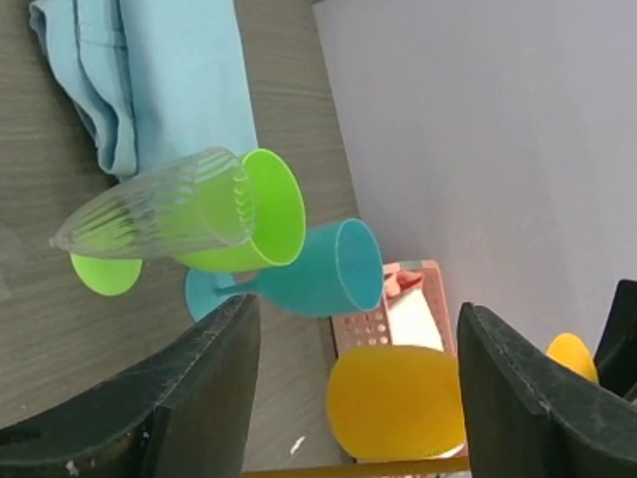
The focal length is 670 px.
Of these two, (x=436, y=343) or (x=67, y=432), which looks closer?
(x=67, y=432)

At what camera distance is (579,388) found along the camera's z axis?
91mm

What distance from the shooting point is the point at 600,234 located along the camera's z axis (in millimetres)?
873

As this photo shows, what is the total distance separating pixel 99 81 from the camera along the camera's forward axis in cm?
55.7

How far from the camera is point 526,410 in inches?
3.28

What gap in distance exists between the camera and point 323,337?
82.4cm

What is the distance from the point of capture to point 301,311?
0.586 meters

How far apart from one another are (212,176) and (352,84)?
2.236ft

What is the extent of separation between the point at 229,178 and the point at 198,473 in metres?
0.292

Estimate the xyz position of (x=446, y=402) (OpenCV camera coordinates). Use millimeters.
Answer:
(79, 100, 407)

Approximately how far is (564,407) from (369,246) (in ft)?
1.746

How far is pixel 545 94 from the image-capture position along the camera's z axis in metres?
0.886

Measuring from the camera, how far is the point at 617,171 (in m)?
0.853

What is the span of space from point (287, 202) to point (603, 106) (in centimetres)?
54.2

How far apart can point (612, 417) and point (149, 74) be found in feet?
1.785

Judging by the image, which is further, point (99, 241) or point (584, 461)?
point (99, 241)

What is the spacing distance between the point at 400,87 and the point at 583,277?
376 millimetres

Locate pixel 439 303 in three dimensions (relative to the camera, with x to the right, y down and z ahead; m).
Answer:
(0.176, 0.092, 0.959)

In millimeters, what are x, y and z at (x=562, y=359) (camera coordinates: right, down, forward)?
(145, 71, 387)

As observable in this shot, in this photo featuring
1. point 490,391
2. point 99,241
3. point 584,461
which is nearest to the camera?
point 584,461

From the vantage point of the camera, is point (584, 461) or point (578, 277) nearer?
point (584, 461)

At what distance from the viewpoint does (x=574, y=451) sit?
65 millimetres

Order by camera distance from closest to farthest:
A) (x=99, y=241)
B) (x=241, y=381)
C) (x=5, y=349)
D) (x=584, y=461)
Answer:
(x=584, y=461) → (x=241, y=381) → (x=99, y=241) → (x=5, y=349)
